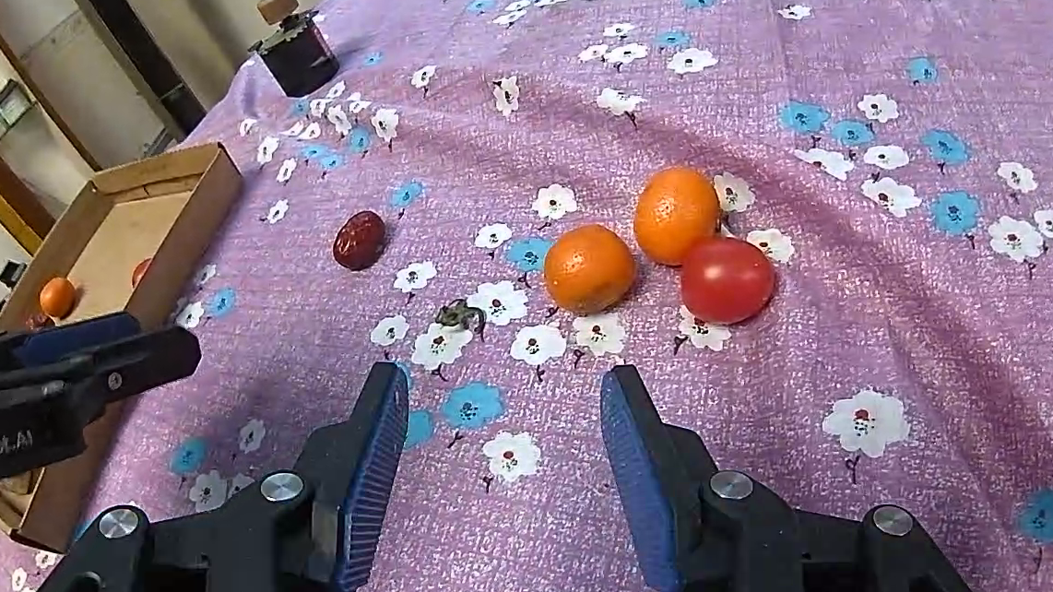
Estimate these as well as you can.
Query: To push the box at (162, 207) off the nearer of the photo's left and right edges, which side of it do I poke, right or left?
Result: right
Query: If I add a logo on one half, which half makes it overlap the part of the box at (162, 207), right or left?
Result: left
